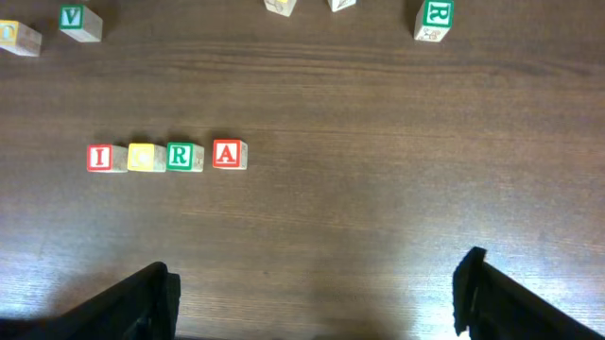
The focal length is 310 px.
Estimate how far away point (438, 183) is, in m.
0.34
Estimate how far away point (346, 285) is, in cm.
34.0
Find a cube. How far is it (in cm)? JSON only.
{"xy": [185, 152], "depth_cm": 33.6}
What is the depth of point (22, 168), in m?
0.39
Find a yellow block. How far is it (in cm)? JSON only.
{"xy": [142, 151], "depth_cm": 34.1}
